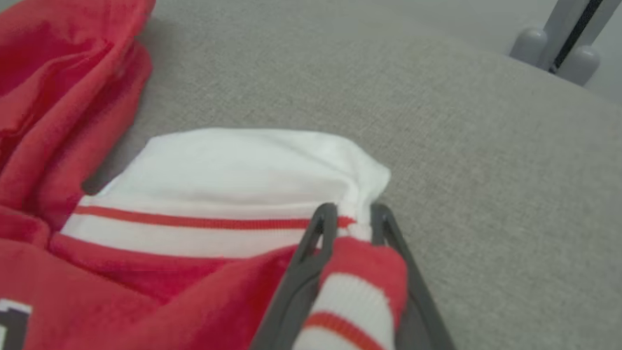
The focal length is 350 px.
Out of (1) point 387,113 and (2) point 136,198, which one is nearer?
(2) point 136,198

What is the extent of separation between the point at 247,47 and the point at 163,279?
156mm

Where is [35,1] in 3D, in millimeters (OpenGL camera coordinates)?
(-142, 89, -193)

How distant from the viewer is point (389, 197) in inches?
5.92

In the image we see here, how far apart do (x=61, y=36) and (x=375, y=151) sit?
0.558 feet

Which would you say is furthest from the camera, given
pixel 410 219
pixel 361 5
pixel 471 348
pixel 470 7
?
pixel 470 7

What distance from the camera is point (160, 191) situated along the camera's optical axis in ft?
0.426

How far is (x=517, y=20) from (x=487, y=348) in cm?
46.8

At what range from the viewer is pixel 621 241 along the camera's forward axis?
0.437ft

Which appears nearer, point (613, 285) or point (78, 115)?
point (613, 285)

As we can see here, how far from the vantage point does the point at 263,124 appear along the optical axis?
0.181m

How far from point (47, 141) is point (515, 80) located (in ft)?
0.816

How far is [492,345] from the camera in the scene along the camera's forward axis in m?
0.112

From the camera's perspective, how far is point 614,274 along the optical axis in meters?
0.124

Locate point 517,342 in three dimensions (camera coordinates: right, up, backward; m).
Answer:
(0.075, -0.061, -0.112)

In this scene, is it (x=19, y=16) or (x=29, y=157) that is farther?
(x=19, y=16)

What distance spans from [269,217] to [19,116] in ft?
0.396

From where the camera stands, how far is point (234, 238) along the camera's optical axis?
0.387ft

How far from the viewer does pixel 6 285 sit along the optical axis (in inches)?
4.16

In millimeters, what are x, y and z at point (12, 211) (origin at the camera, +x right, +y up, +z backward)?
(-104, -13, -128)

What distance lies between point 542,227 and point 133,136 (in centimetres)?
19.8

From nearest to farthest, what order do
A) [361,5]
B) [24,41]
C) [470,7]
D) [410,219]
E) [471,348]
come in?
[471,348]
[410,219]
[24,41]
[361,5]
[470,7]

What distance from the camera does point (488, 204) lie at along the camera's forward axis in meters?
0.147
